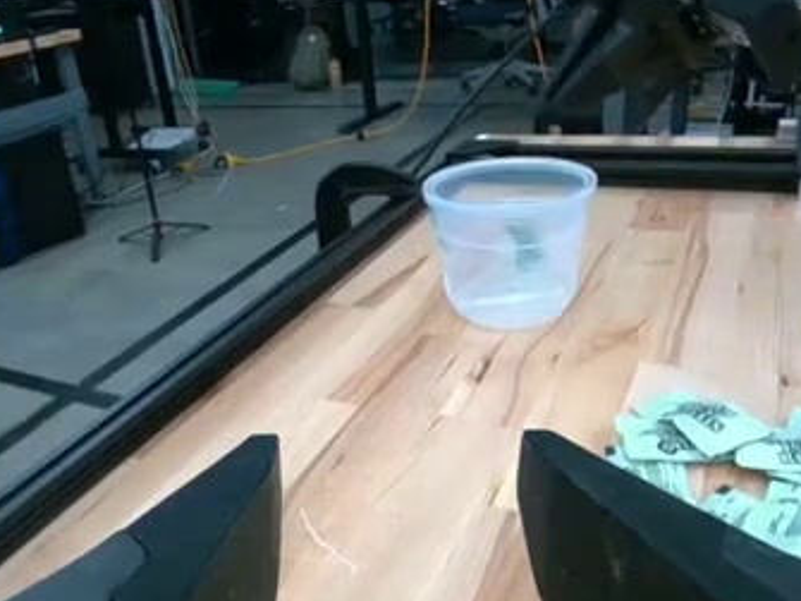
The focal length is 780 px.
If the gripper must move away from the greenish packet at <524, 255>, should it shift right or left in this view?
Left.
If a robot sorting these two by position mixed up its rule and ordered them left-to-right instead of right-to-left, which comes first, the black rail at <261, 307> or the greenish packet at <524, 255>?
The black rail.
